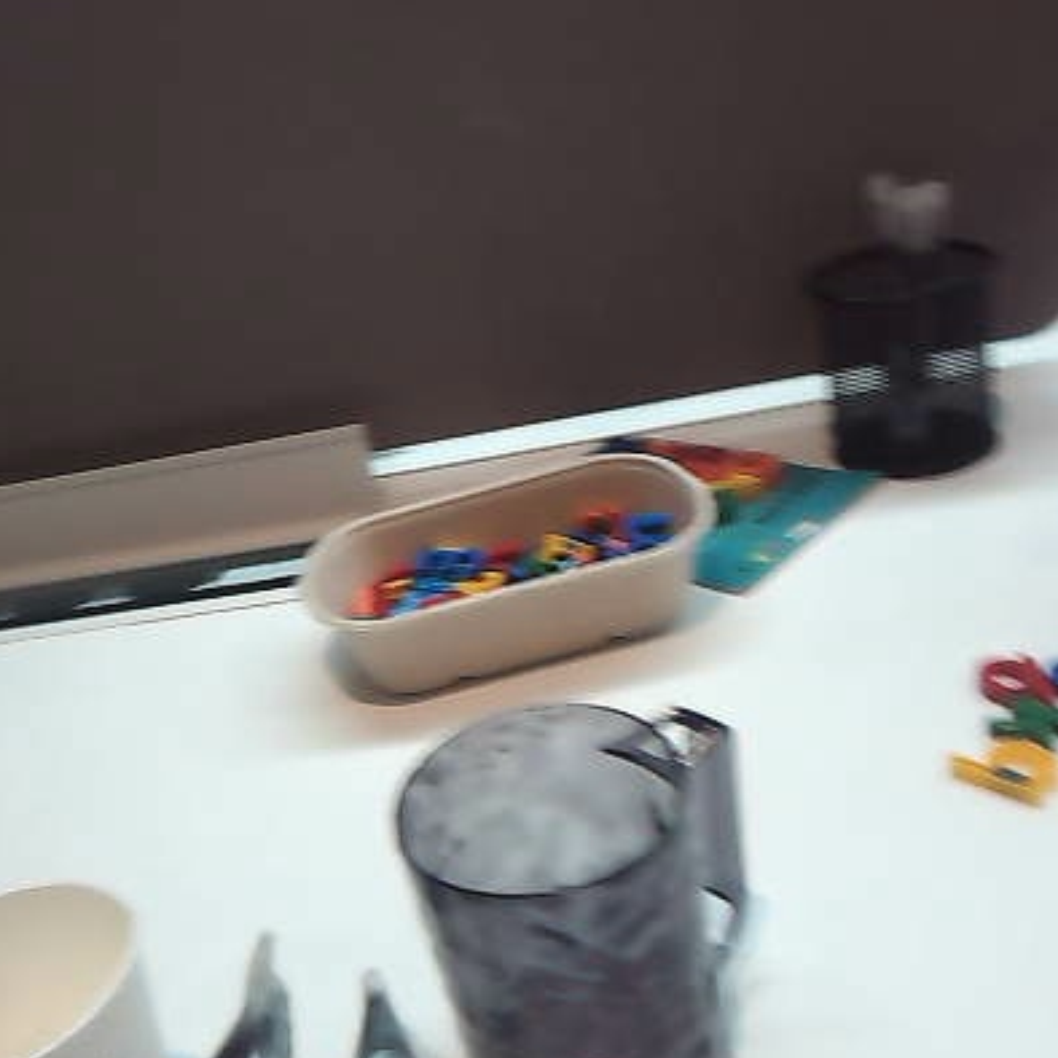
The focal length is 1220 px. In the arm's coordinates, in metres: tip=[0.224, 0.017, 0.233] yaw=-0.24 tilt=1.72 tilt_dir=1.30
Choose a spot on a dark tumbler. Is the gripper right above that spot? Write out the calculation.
Dark tumbler: pixel (575, 941)
Where the gripper would land: below the picture
Gap right in the picture ≈ 0.010 m
Gap up in the picture ≈ 0.151 m
Picture right, in the arm's axes = (cos(yaw), sin(yaw)) = (cos(-0.24), sin(-0.24)) = (0.971, -0.238)
Picture up, in the arm's axes = (-sin(yaw), cos(yaw)) = (0.238, 0.971)
Move = gap right · picture right + gap up · picture up = 0.010 · (0.971, -0.238) + 0.151 · (0.238, 0.971) = (0.046, 0.144) m
Goal = tip + move = (0.224, 0.017) + (0.046, 0.144) = (0.270, 0.161) m
Distance to move = √(0.046² + 0.144²) = 0.151 m
Lined up (within 0.02 m)? 0.151 ≥ 0.02, so no
